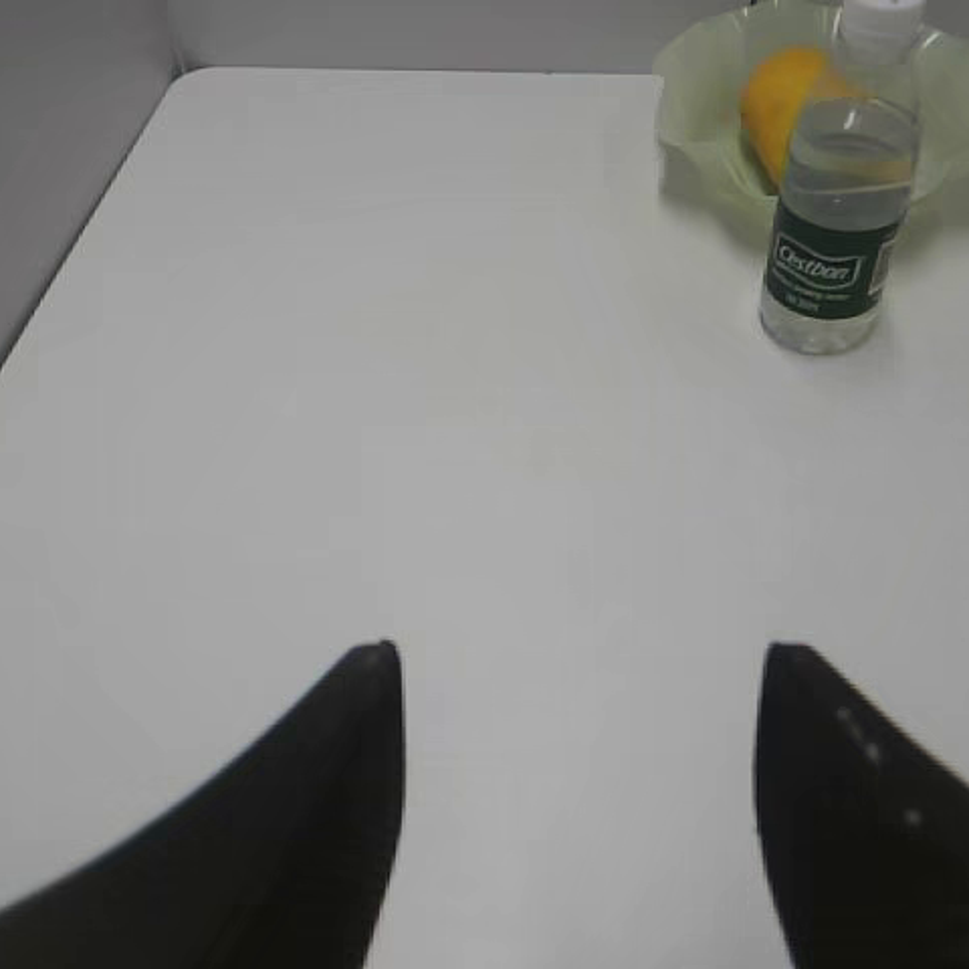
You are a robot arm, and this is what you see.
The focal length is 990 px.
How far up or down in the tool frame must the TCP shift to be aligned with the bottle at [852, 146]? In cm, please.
up 4.0
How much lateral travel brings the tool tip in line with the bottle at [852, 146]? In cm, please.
right 12.2
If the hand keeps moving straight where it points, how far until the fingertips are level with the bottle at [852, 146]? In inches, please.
13.4
